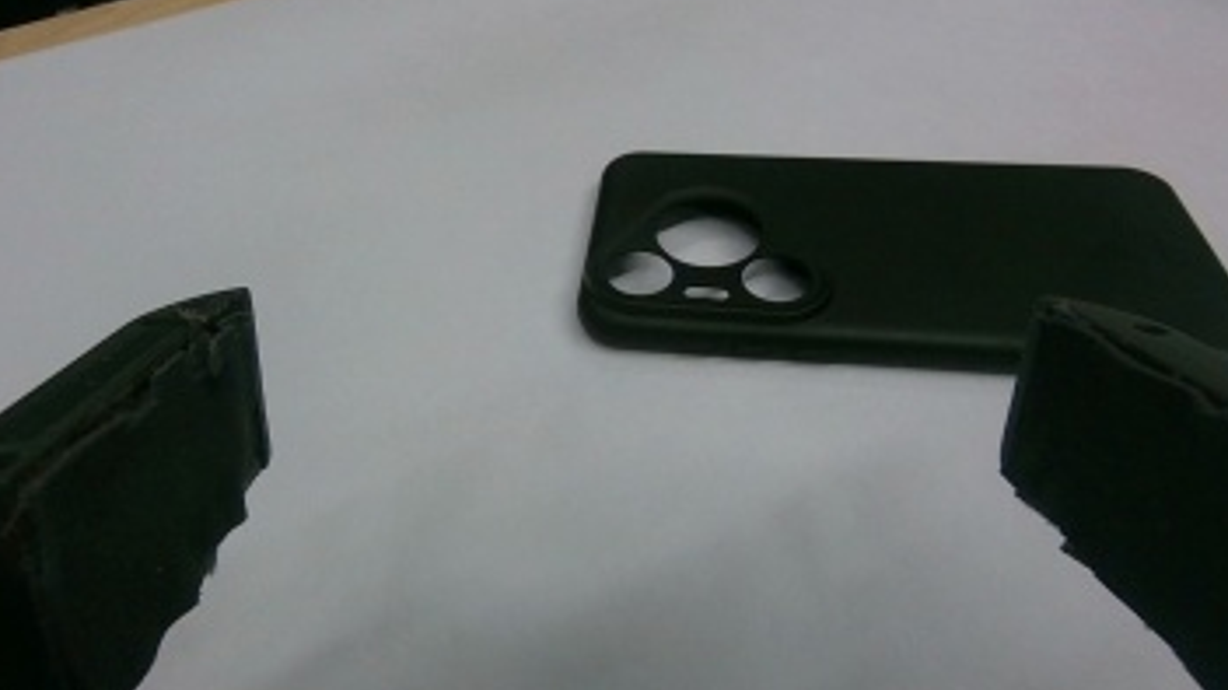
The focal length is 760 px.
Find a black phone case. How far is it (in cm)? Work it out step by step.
Position in the image: (907, 267)
Edge pixels: (590, 254), (1227, 273)
Apparent span = √((1227 − 590)² + (273 − 254)²) = 637 px
True span ≈ 16.2 cm
Depth = focal length × true span ÷ apparent span = 760 × 16.2 ÷ 637 = 19.3 cm
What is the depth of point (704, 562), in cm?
15.9
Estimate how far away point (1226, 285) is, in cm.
18.8
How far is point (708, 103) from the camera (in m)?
0.281
